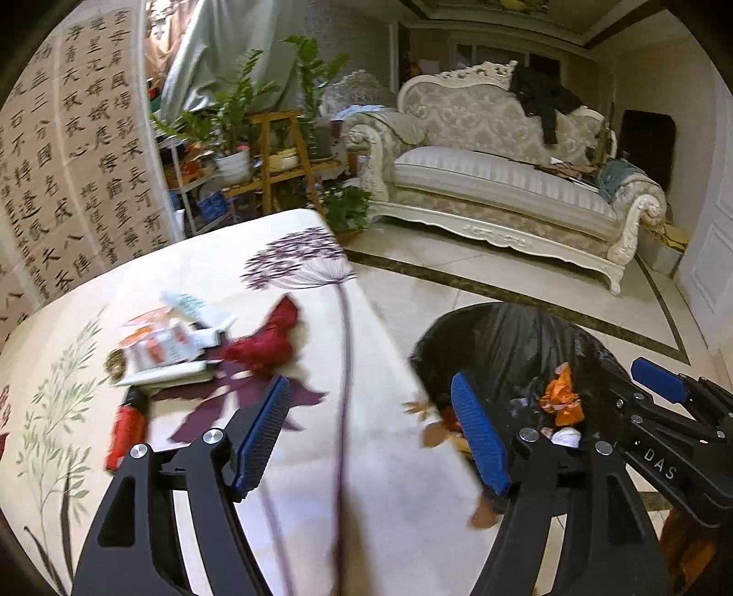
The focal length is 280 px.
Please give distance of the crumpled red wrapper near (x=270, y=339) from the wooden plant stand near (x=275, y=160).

Around 1118 mm.

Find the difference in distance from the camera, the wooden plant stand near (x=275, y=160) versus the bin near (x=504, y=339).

The wooden plant stand near (x=275, y=160) is farther by 685 mm.

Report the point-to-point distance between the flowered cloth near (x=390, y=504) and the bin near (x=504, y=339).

About 283 mm apart.

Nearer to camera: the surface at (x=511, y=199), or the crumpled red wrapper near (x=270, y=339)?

The nearer one is the crumpled red wrapper near (x=270, y=339).

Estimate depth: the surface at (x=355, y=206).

About 1375 mm.

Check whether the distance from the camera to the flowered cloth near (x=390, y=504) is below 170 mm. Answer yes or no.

yes

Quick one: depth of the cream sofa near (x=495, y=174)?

The depth is 1182 mm.

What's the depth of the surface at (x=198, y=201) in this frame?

Depth: 1125 mm.

